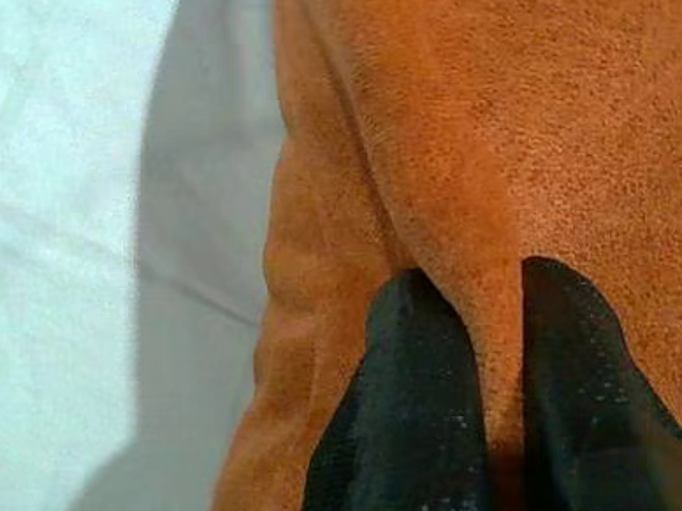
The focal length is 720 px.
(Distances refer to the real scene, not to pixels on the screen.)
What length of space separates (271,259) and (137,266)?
0.04 m

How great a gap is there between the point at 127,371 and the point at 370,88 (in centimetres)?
9.1

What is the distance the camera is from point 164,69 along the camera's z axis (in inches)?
6.79

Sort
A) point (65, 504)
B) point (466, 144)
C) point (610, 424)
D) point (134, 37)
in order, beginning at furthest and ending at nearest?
point (134, 37)
point (65, 504)
point (466, 144)
point (610, 424)

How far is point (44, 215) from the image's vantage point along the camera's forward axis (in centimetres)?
16.0

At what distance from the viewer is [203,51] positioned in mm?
174

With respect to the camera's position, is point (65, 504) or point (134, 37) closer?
point (65, 504)

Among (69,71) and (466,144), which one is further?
(69,71)

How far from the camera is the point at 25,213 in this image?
0.522ft

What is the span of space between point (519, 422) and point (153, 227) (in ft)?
0.38

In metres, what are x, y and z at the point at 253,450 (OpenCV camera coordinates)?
(-0.014, 0.031, 0.118)

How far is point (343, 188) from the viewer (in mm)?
103

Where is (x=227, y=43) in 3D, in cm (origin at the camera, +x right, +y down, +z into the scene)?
(-2.7, -5.1, 17.4)

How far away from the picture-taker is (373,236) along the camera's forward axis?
3.89 inches

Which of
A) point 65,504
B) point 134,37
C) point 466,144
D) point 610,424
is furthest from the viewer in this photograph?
point 134,37

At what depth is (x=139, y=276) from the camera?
162 mm

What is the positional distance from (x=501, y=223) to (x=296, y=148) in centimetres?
4.6

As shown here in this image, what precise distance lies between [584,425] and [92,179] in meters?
0.13

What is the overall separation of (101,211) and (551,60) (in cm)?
10.4

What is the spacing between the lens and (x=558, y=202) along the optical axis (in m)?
0.10

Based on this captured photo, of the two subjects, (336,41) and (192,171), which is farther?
(192,171)

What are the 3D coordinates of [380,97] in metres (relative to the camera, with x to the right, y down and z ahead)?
(0.005, -0.021, 0.095)

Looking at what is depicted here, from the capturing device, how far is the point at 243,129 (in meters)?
0.17
